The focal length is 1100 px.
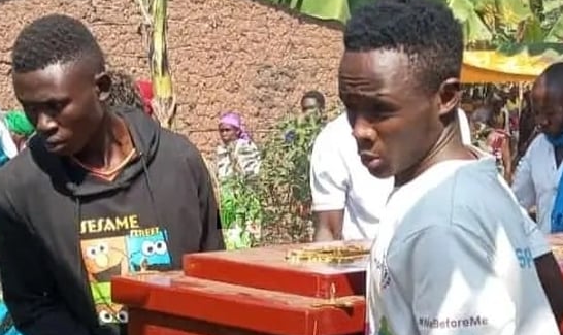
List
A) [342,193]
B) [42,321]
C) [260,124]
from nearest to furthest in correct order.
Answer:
1. [42,321]
2. [342,193]
3. [260,124]

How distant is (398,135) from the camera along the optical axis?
1.72m

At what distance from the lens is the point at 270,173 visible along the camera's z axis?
871 centimetres

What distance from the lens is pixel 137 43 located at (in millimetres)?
10836

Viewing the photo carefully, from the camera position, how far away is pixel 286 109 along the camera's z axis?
38.1 ft

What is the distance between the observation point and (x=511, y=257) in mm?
1679

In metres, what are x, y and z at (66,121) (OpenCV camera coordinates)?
(-0.48, -0.10, 2.44)

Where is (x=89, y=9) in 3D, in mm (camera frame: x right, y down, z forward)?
(-1829, -1500, 10520)

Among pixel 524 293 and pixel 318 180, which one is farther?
pixel 318 180

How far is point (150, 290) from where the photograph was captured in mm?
2126

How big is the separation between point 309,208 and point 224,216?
688 mm

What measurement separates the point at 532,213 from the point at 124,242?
2864mm

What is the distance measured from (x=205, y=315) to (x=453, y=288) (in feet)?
1.86

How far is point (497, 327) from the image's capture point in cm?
161

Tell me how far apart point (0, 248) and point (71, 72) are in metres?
0.49

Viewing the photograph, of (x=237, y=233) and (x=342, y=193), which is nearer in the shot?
(x=342, y=193)

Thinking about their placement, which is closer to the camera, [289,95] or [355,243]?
[355,243]

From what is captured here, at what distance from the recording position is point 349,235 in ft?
13.1

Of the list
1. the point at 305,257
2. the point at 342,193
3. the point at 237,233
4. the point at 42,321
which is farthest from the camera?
the point at 237,233

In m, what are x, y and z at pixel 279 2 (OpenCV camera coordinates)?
(-0.01, -1.29, 8.67)

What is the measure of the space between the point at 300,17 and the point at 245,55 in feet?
2.47

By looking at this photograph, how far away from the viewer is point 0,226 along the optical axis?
8.55 ft

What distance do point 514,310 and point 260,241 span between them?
6.97 metres
